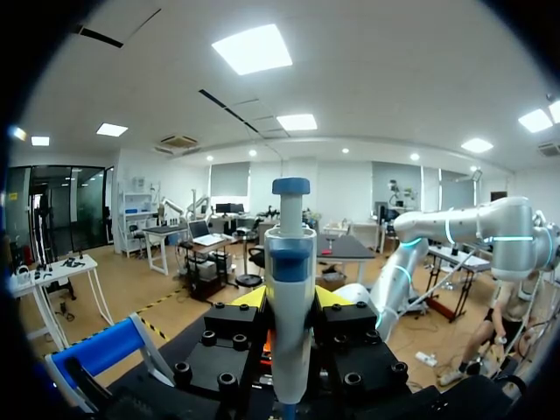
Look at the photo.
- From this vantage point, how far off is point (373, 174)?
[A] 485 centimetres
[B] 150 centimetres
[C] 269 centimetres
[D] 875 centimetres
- [A] 485 centimetres
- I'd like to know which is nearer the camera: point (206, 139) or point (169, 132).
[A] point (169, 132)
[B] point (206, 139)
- [A] point (169, 132)
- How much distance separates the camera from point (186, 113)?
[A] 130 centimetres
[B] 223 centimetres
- [B] 223 centimetres
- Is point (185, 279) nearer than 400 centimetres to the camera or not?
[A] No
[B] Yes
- [B] Yes
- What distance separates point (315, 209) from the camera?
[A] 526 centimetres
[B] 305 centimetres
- [A] 526 centimetres
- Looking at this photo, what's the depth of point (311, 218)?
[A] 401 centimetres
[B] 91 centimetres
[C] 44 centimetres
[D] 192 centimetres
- [A] 401 centimetres
